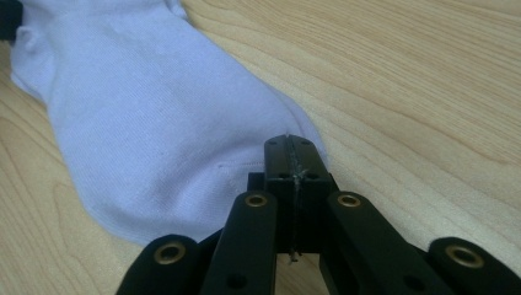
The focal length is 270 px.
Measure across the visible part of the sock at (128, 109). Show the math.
Physical size ~ 7.6 cm
Edges: (63, 157), (216, 45)
Size in the image = sqrt((216 - 63)**2 + (157 - 45)**2) = 190 px
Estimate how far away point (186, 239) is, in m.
0.061
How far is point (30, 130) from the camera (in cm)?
13.6
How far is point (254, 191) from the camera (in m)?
0.075
